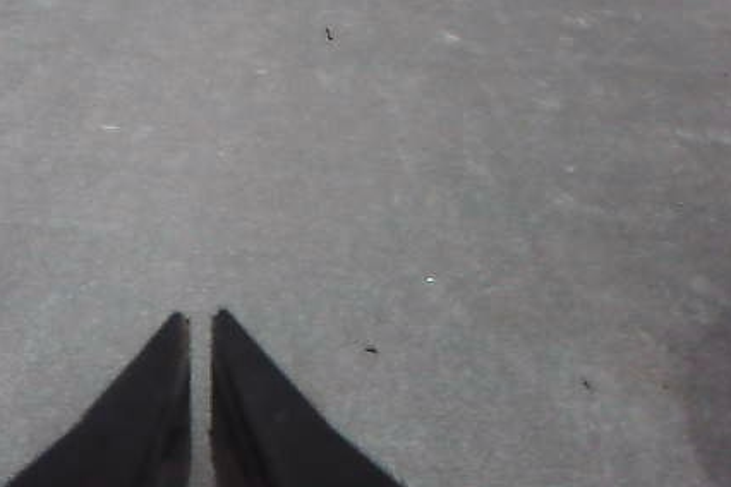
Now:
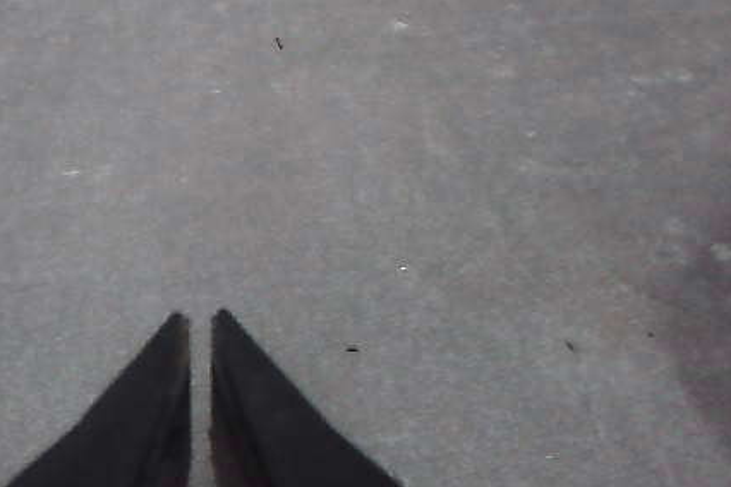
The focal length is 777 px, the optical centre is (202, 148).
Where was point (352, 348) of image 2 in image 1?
[371, 349]
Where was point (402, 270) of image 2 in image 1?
[428, 280]
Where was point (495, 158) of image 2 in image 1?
[531, 186]
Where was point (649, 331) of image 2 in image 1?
[664, 383]
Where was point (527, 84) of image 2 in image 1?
[572, 119]
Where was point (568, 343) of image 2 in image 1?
[585, 381]
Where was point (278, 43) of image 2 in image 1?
[328, 35]
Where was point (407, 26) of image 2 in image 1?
[459, 40]
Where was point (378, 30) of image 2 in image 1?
[429, 38]
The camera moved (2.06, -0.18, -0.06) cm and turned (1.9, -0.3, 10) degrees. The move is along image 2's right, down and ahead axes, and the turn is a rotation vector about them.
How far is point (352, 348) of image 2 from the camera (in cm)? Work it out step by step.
In image 1: (371, 349)
Lens distortion: small
Corrected for the turn = (371, 349) rotated by (-1.9, 0.3, -10) degrees = (412, 344)
Shift in x = 412 - 352 = 60 px
Pixels from centre = 412 - 202 = 210 px
Depth = (focal length * move right - pixels from centre * move ahead) / shift = (777 * 2.06 - 210 * (-0.06)) / 60 = (1600.62 - (-12.6)) / 60 = 1613.22 / 60 = 26.9 cm
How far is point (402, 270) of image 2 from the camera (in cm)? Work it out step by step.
In image 1: (428, 280)
Lens distortion: small
Corrected for the turn = (428, 280) rotated by (-1.9, 0.3, -10) degrees = (456, 265)
Shift in x = 456 - 402 = 54 px
Pixels from centre = 456 - 202 = 254 px
Depth = (focal length * move right - pixels from centre * move ahead) / shift = (777 * 2.06 - 254 * (-0.06)) / 54 = (1600.62 - (-15.24)) / 54 = 1615.86 / 54 = 29.9 cm
